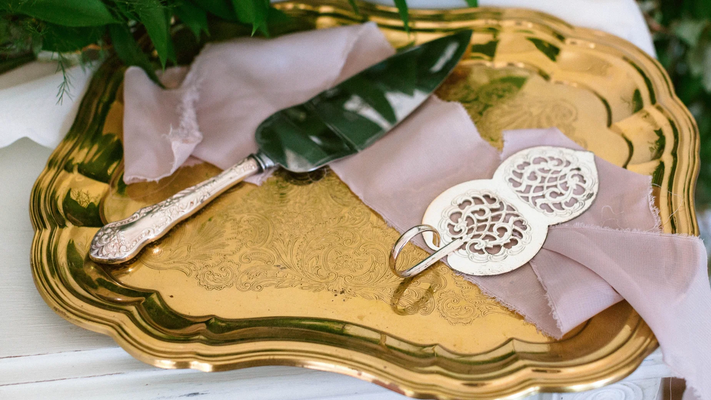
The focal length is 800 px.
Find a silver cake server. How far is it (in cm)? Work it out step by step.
Pixel: (304, 137)
Opposite edges: (90, 254), (471, 33)
Apparent size = √((471 − 90)² + (254 − 33)²) = 440 px
True size ≈ 28.8 cm
Distance = focal length × true size / apparent size = 800 × 28.8 / 440 = 52.4 cm
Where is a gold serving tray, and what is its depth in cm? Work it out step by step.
Pixel: (342, 248)
Opposite edges: (39, 290), (696, 168)
Apparent size = √((696 − 39)² + (290 − 168)²) = 668 px
True size ≈ 38.5 cm
Distance = focal length × true size / apparent size = 800 × 38.5 / 668 = 46.1 cm
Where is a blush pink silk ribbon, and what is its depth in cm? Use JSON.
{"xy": [431, 169], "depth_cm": 51.0}
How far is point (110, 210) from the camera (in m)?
0.49
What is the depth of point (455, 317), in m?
0.44
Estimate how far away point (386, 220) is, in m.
0.48
